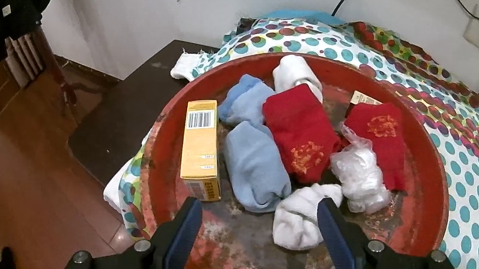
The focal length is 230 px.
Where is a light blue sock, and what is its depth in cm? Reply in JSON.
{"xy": [259, 178], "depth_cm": 18.2}
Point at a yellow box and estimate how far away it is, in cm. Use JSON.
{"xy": [200, 177], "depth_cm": 17.3}
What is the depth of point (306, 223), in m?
0.171
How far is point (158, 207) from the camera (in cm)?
18.1
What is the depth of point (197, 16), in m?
0.585
